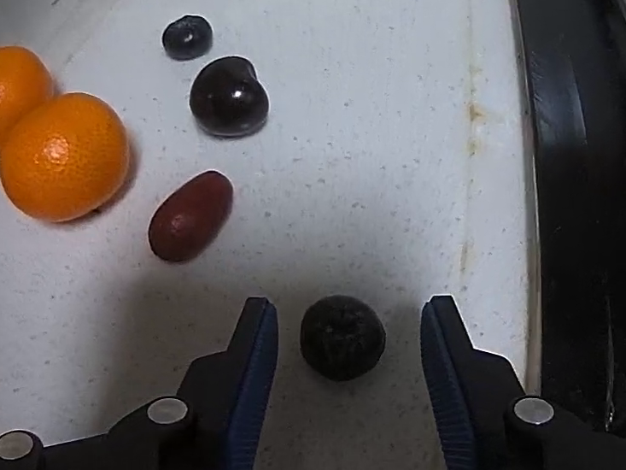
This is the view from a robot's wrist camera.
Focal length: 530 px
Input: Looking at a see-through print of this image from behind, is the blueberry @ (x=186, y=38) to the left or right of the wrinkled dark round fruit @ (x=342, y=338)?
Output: right
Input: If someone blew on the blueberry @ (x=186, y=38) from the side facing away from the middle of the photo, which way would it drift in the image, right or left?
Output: right
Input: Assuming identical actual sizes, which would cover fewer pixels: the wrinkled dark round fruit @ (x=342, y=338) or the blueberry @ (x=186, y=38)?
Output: the blueberry
